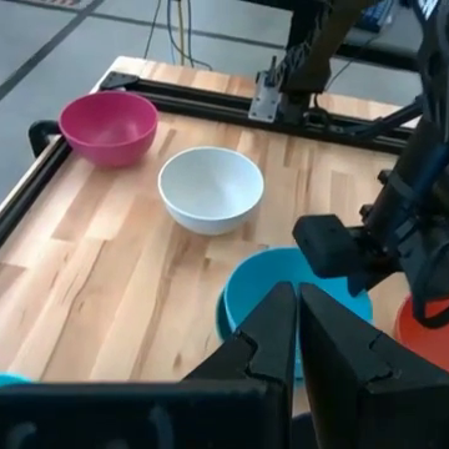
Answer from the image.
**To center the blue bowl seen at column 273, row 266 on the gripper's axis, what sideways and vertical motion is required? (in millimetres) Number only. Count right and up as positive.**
[6, -157]

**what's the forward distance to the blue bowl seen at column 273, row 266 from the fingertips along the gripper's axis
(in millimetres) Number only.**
353

